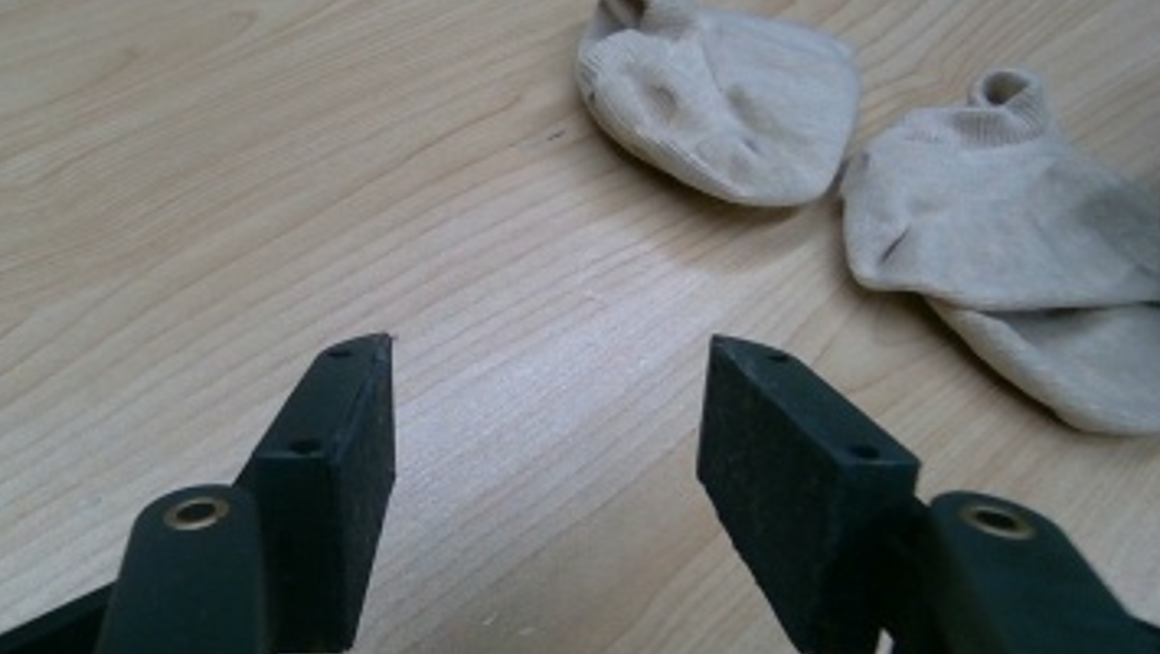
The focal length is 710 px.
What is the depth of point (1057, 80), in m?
0.246
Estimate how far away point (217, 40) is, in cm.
24.5
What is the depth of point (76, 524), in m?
0.148
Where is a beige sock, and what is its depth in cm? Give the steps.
Location: (717, 89)
Endpoints: (583, 46), (844, 141)
Size in the image = √((844 - 583)² + (141 - 46)²) = 278 px
Physical size ≈ 8.0 cm
Distance from the camera = focal length · physical size / size in the image = 710 · 8.0 / 278 = 20.4 cm
